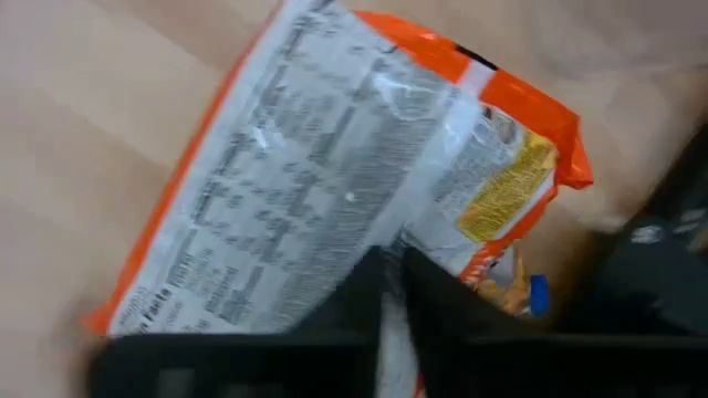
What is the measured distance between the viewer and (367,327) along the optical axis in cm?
6.1

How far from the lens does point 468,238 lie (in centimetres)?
11.3

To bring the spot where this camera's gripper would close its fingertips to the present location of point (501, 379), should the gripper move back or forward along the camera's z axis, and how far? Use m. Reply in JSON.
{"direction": "back", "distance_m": 0.066}

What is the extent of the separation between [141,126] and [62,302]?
0.066 metres

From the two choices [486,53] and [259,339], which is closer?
[259,339]

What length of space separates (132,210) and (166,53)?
0.053 metres

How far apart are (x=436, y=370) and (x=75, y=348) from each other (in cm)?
12.9

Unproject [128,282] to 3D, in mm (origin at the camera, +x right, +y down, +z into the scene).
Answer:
(-73, 26, 113)

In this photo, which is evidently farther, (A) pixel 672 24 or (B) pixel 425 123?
(A) pixel 672 24

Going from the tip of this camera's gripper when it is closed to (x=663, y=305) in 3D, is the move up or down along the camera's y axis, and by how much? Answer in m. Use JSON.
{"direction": "down", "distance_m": 0.026}

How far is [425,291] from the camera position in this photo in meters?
0.076

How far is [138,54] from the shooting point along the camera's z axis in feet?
0.371

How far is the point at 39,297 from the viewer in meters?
0.120

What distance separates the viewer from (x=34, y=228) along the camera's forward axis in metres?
0.116

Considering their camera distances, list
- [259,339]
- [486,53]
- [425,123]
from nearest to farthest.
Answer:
[259,339] → [425,123] → [486,53]

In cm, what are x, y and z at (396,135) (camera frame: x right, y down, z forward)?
(1.1, -2.0, 10.7)

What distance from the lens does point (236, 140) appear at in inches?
4.19

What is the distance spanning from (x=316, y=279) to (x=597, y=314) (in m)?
0.122

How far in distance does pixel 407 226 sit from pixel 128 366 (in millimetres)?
86

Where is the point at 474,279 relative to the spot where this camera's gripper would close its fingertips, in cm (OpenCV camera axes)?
(2.6, 0.6, 0.7)

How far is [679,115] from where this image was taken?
149 mm

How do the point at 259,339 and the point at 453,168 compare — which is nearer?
the point at 259,339

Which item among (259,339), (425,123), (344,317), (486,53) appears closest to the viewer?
(259,339)

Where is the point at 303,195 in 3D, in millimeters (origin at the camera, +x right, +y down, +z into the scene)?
(-17, -2, 110)

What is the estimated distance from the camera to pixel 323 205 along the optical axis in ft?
0.363

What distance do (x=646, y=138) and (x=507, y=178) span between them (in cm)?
8.6

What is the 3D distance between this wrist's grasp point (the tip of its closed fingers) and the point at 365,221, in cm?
1.5
